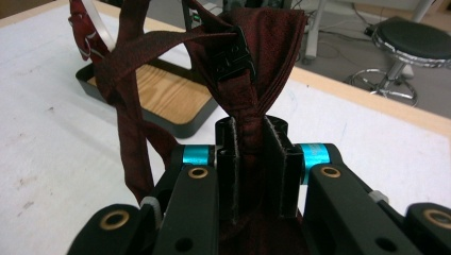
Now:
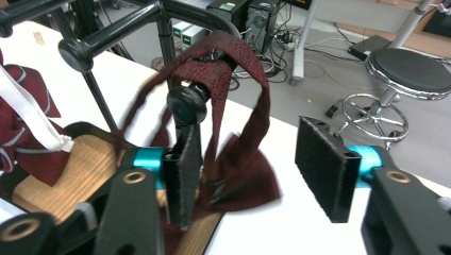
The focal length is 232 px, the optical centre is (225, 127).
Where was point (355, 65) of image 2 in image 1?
[371, 45]
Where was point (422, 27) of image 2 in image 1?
[447, 5]
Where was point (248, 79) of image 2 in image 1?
hidden
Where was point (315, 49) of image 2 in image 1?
[330, 31]
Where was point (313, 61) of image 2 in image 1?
[327, 42]
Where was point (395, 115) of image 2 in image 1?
[405, 89]
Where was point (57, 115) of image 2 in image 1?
hidden
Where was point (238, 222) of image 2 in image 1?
hidden
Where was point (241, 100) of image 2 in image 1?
hidden
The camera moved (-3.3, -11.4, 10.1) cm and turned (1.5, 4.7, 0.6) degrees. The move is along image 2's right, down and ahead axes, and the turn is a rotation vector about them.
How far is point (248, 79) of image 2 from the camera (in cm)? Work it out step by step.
In image 1: hidden, so can't triangulate
Estimated depth ≈ 149.8 cm
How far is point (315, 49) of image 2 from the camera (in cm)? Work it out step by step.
In image 1: (330, 31)
Lens distortion: small
Without the rotation = (330, 31) rotated by (-1.5, -4.7, -0.6) degrees = (306, 40)
Disparity in x = 306 - 315 = -9 px, too small to triangulate
Estimated depth ≈ 184.7 cm
